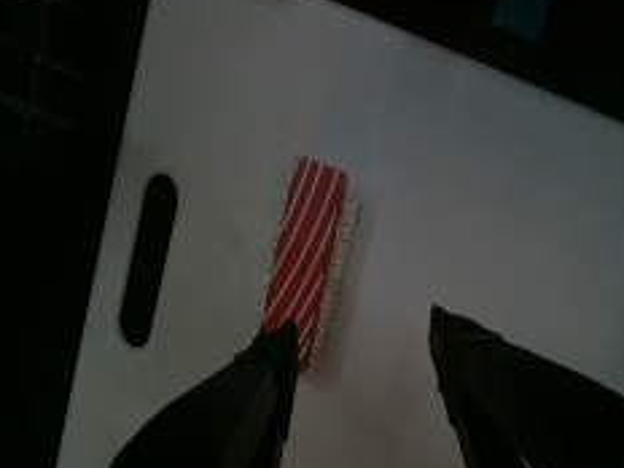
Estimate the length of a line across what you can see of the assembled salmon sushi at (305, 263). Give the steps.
True size ≈ 3.2 cm
Endpoints: (271, 255), (337, 271)
Size in the image = √((337 − 271)² + (271 − 255)²) = 68 px
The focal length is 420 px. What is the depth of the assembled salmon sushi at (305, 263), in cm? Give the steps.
Depth = focal length × true size ÷ size in the image = 420 × 3.2 ÷ 68 = 19.8 cm
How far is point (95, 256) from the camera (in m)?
0.251
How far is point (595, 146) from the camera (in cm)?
20.4
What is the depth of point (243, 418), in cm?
8.6
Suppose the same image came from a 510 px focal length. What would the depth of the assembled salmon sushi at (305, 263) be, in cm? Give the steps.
Depth = focal length × true size ÷ size in the image = 510 × 3.2 ÷ 68 = 24.0 cm
